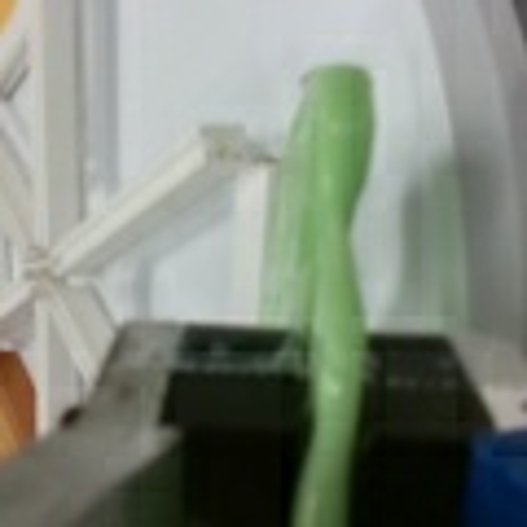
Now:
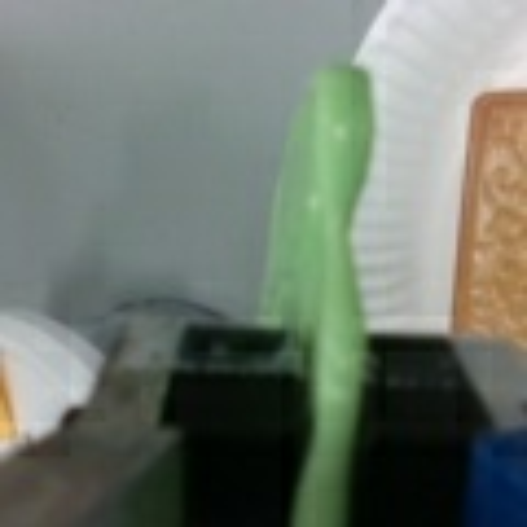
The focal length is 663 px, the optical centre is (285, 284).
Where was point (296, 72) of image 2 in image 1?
out of view
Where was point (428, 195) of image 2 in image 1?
out of view
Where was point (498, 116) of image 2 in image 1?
out of view
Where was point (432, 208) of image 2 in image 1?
out of view
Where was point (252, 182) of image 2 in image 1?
out of view
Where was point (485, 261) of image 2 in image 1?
out of view
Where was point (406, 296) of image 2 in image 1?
out of view
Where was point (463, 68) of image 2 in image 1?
out of view
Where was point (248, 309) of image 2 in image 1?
out of view
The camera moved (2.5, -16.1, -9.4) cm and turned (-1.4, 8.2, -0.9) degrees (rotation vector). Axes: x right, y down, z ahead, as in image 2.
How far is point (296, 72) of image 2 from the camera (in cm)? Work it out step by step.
In image 1: out of view, so can't triangulate
Depth by eye ≈ 27.4 cm
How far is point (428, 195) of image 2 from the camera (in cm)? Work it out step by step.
In image 1: out of view, so can't triangulate
Depth by eye ≈ 23.4 cm
